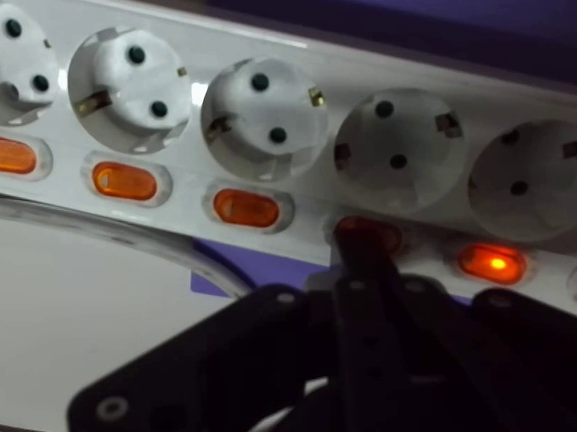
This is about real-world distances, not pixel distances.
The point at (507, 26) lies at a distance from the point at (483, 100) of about 4.6cm.
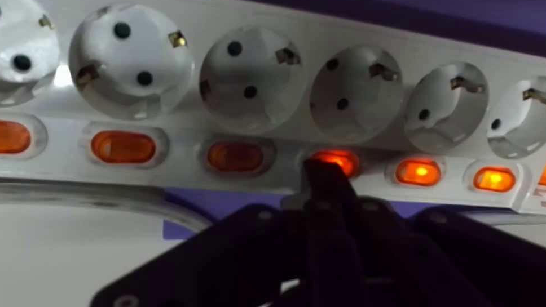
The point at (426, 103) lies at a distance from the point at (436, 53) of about 3.5cm.
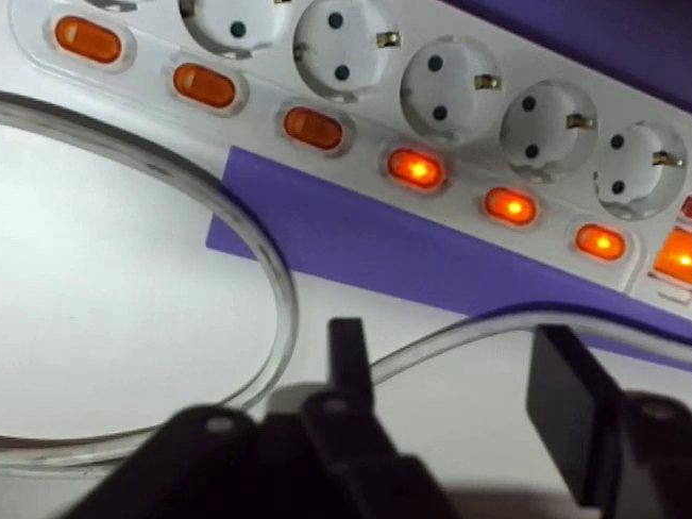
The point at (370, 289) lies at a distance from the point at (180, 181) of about 9.7cm.
